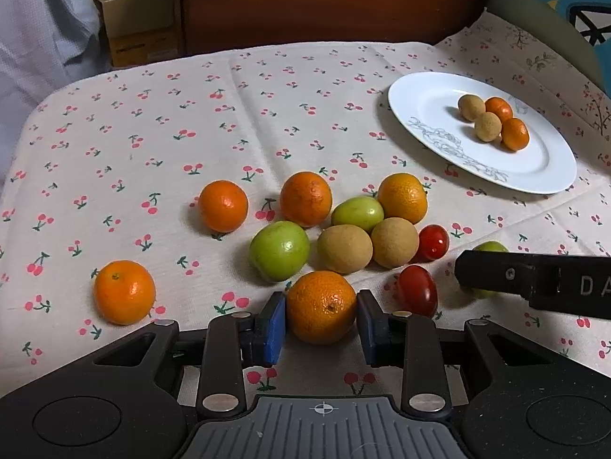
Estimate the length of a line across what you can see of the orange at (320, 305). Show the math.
Actual span ≈ 3.1 cm
Edges: (320, 271), (322, 345)
Span in the image = √((322 - 320)² + (345 - 271)²) = 74 px
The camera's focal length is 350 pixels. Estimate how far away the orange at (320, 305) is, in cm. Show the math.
Distance = focal length × actual span / span in the image = 350 × 3.1 / 74 = 14.7 cm
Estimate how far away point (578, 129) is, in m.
0.334
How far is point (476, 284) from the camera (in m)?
0.160
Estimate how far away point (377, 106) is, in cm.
32.7
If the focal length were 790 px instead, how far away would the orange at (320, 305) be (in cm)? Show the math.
Distance = focal length × actual span / span in the image = 790 × 3.1 / 74 = 33.1 cm
